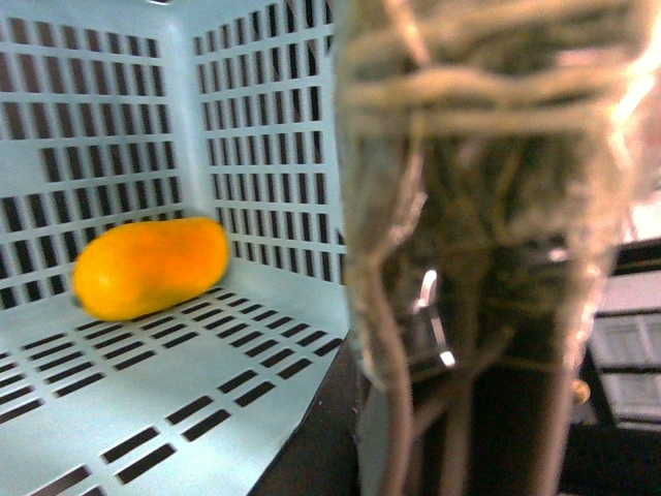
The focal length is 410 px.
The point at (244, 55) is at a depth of 11.5 inches.
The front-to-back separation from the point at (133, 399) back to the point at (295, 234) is 3.5 inches.
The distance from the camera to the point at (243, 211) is 13.0 inches.
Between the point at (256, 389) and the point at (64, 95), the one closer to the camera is the point at (256, 389).
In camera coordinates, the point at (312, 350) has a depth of 10.5 inches.
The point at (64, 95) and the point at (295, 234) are 7.1 inches apart.
